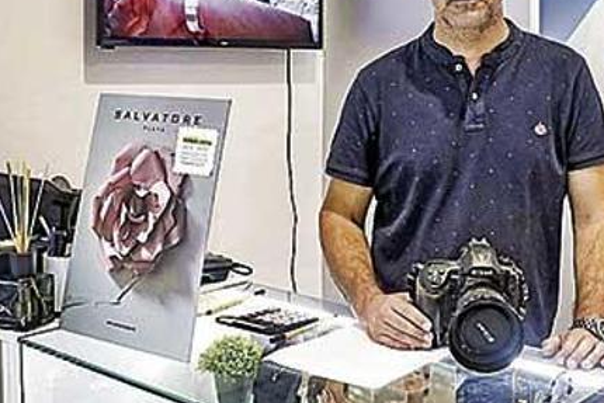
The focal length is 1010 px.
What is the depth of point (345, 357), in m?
1.528
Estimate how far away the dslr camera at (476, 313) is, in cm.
146.9
